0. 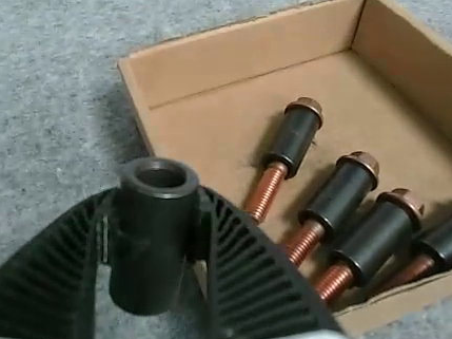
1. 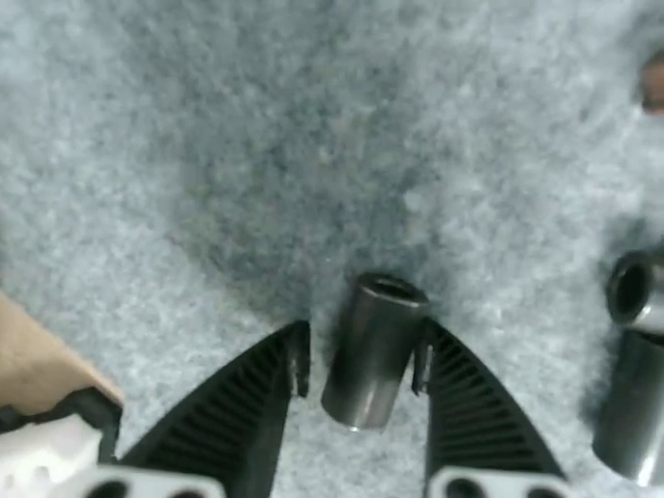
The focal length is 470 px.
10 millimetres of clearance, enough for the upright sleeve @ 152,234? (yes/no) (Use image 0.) No
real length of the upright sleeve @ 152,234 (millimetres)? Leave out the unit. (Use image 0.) 40
